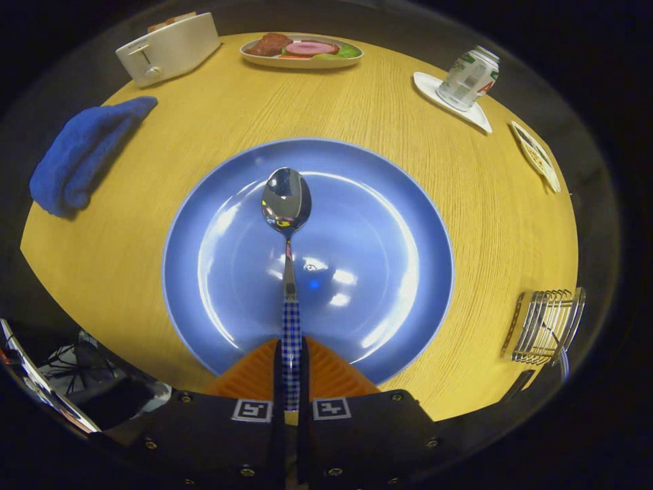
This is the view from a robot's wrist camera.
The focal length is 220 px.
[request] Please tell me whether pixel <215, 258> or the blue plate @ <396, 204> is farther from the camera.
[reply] the blue plate @ <396, 204>
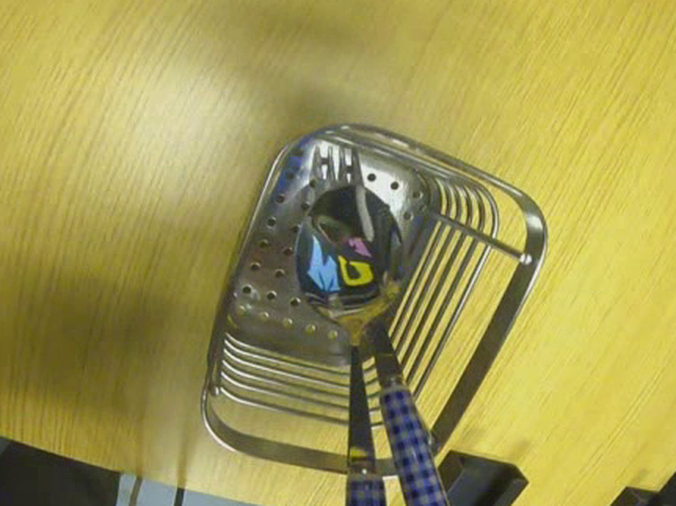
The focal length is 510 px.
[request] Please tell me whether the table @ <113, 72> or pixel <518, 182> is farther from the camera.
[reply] pixel <518, 182>
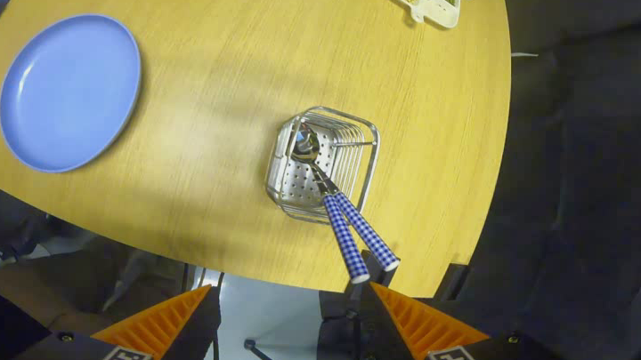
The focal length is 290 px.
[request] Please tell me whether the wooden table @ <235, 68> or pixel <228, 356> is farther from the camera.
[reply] pixel <228, 356>
